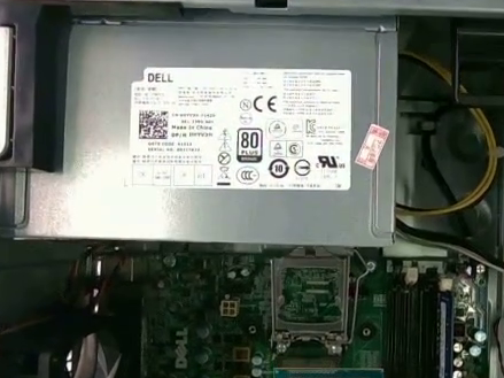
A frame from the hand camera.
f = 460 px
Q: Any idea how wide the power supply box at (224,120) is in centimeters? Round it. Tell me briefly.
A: The power supply box at (224,120) is approximately 8 cm in width.
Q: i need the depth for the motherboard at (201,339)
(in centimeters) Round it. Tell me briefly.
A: The distance between the lens and the motherboard at (201,339) is 30 cm.
